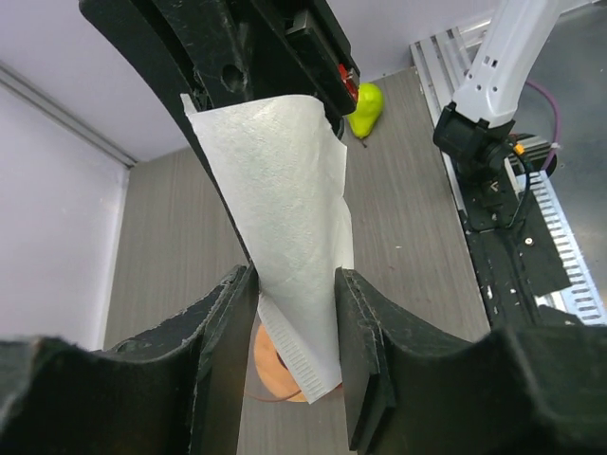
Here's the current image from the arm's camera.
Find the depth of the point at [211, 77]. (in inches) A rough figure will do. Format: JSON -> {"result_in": 5}
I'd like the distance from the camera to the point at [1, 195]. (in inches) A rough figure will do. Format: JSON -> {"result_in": 26}
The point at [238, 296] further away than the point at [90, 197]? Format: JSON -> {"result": false}
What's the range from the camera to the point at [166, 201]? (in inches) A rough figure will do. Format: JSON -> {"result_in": 33}
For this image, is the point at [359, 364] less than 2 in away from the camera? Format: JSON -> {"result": false}
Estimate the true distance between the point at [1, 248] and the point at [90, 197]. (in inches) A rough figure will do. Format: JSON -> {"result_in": 9}
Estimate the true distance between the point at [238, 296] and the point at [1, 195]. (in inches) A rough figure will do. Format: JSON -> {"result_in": 30}
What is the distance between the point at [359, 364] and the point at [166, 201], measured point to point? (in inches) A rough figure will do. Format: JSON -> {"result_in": 32}
